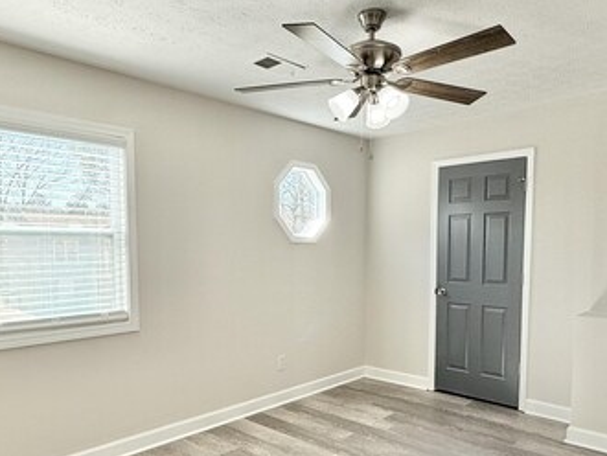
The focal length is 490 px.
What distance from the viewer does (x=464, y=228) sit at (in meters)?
4.22

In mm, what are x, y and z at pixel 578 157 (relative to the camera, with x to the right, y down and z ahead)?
(2038, -500, 3609)

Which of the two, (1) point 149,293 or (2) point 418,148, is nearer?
(1) point 149,293

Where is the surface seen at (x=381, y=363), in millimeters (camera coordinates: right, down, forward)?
(806, 1406, 4817)

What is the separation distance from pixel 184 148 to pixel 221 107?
18.3 inches

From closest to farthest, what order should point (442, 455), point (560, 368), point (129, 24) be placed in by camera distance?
point (129, 24) → point (442, 455) → point (560, 368)

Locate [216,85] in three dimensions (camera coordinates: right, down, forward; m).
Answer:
(-0.58, -0.93, 3.39)

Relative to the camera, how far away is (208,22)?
98.0 inches

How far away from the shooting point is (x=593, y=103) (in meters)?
3.54

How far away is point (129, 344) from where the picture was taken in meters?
3.14

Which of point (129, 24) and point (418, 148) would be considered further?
point (418, 148)

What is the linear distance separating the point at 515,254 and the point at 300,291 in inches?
72.0

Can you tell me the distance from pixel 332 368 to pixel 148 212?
2356mm

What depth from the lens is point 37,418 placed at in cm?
271

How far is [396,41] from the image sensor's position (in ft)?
8.87

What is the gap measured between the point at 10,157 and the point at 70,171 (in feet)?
1.03

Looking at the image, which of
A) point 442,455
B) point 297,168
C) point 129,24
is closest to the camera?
point 129,24

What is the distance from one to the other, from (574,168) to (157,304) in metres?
3.18

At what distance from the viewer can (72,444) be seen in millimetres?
2840

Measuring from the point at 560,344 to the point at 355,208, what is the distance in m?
2.20

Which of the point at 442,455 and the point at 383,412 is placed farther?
the point at 383,412

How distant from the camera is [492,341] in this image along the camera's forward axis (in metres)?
3.98

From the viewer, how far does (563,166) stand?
368 centimetres
